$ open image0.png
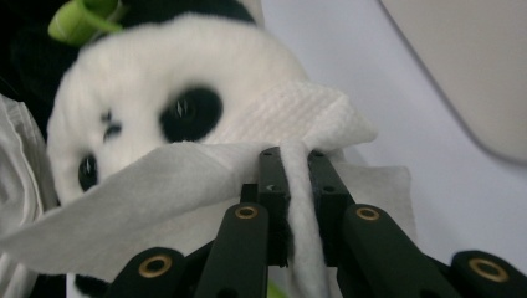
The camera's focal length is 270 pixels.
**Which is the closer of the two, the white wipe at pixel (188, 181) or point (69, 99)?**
white wipe at pixel (188, 181)

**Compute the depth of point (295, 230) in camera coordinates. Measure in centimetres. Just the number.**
7.5

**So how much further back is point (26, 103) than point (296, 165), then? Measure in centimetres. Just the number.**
25.9

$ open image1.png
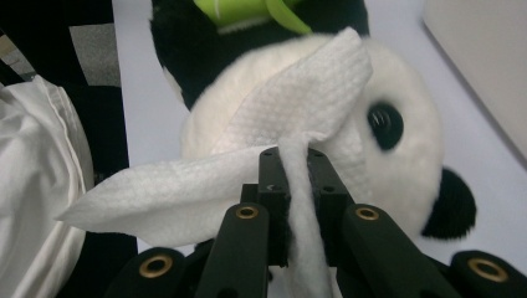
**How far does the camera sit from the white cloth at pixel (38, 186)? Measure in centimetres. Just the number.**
23.7

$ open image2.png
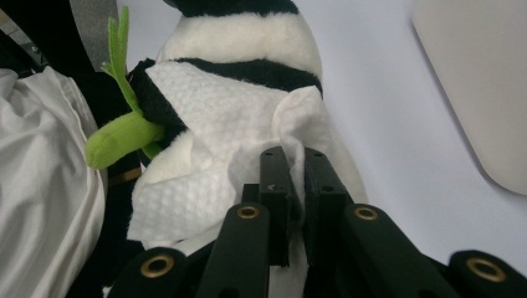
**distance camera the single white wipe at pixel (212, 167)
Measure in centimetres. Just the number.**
11.3

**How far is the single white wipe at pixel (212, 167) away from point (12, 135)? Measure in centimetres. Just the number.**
27.2

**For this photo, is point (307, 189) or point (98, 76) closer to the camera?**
point (307, 189)

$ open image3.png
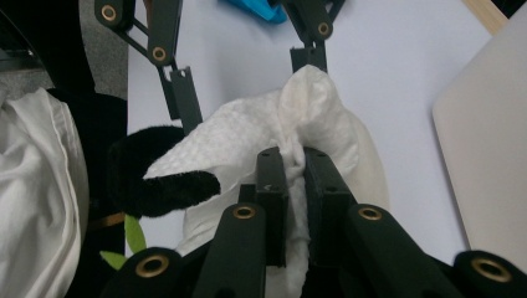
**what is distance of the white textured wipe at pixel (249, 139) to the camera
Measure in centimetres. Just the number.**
9.9

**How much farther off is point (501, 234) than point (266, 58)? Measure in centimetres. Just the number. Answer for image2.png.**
4.2

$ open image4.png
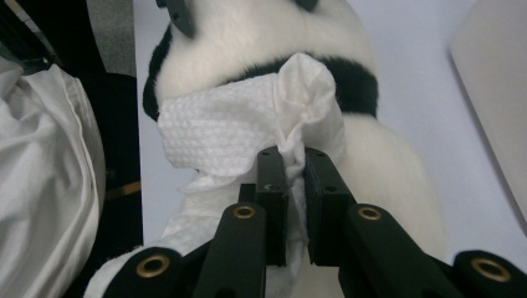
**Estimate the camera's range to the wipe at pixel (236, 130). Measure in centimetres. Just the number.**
10.3

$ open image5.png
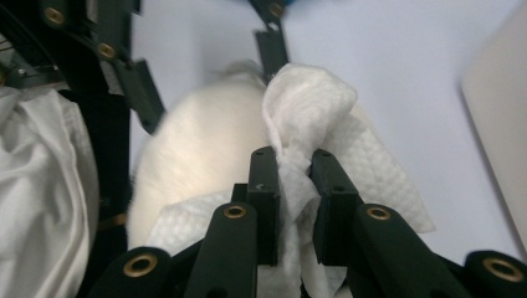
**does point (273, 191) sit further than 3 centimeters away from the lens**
Yes.

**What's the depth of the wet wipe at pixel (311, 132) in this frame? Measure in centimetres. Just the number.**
9.4

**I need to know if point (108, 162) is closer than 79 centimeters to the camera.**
Yes.

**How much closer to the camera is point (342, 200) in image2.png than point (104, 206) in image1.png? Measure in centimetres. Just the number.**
2.5

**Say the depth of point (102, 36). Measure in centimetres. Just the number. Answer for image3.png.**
125.3

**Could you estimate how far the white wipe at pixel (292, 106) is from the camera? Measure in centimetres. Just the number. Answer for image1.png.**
11.0

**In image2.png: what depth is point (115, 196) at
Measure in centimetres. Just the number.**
33.1

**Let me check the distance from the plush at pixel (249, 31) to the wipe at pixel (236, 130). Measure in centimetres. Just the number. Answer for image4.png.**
6.2

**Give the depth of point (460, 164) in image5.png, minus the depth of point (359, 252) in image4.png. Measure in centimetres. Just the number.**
18.1

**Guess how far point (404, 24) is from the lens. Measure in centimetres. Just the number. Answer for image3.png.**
39.1

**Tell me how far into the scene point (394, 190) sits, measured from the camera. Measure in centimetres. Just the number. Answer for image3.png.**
26.6

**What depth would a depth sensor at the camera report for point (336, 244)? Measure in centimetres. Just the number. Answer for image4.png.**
7.4

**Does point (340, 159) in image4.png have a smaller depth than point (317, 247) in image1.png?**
No.

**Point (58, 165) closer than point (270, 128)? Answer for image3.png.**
No.

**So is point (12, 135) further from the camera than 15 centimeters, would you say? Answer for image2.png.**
Yes.

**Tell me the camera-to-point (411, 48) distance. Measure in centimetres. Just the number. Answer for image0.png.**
23.9

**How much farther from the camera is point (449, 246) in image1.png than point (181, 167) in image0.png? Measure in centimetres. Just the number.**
7.6

